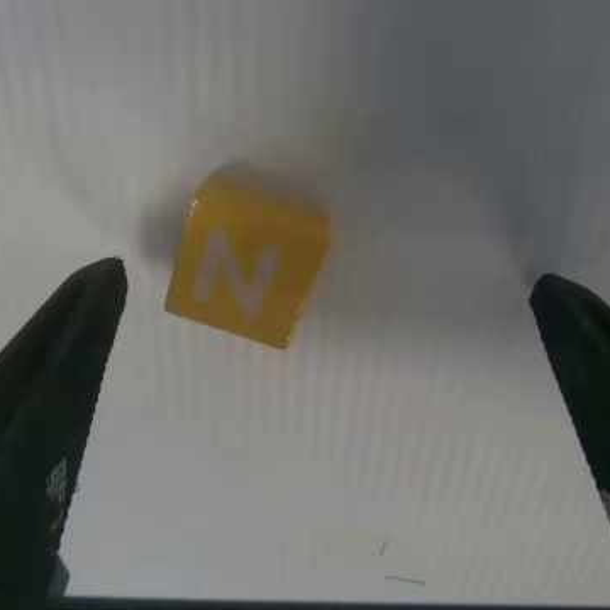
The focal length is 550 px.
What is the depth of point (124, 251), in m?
0.13
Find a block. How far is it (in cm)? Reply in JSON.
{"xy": [258, 238], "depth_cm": 11.1}
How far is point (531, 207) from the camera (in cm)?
11.9
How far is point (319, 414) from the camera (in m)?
0.15
